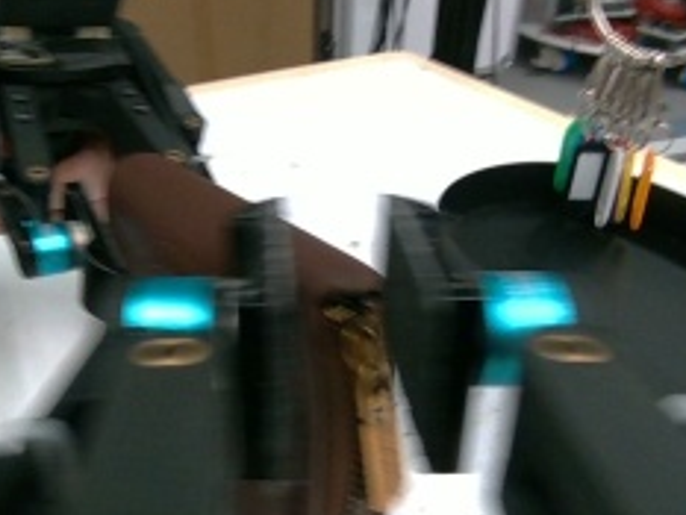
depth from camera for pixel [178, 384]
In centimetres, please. 6.6
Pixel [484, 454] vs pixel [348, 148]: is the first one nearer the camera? Yes
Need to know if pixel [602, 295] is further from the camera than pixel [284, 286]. Yes
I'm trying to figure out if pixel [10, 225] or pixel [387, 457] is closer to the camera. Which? pixel [387, 457]
